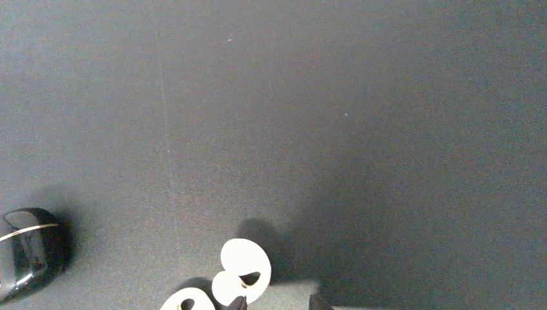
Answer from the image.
camera depth of point x=491, y=274 ... 97 mm
point x=153, y=144 depth value ... 145 mm
depth of point x=129, y=199 ... 145 mm
